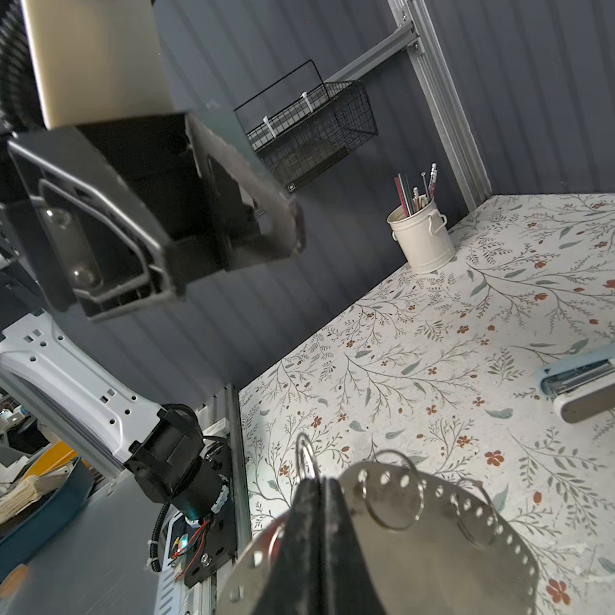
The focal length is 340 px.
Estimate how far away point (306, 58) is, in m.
0.679
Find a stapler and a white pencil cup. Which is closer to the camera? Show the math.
Stapler: at (592, 381), depth ≈ 30.6 cm
White pencil cup: at (418, 231), depth ≈ 64.3 cm
Comparison: 30.6 < 64.3
Closer: stapler
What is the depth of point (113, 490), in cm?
70.1
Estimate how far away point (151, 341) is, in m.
0.725
